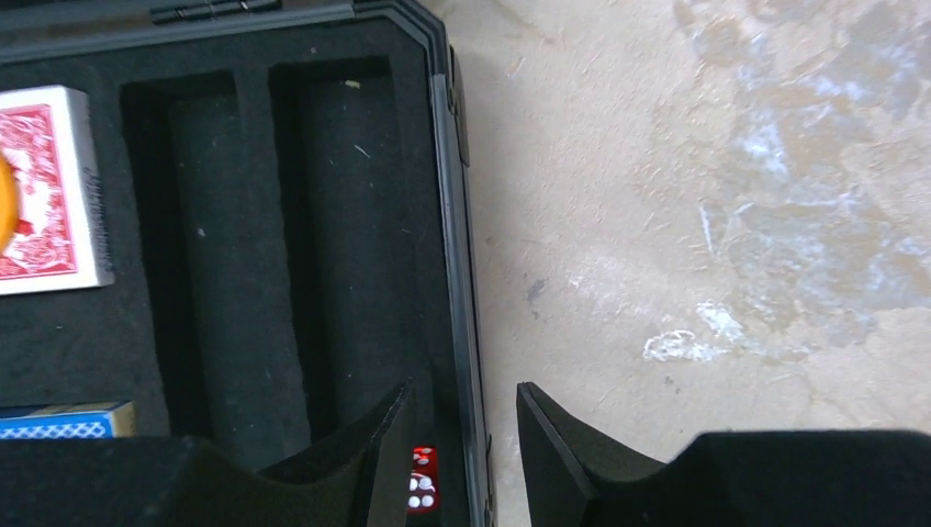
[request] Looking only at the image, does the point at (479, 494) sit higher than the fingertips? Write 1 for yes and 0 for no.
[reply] 0.
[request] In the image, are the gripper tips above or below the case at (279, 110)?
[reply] The gripper tips appear below the case at (279, 110) in the image.
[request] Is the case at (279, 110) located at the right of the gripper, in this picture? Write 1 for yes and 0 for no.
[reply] 0
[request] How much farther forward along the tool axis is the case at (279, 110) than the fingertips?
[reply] Something like 6.7 cm.
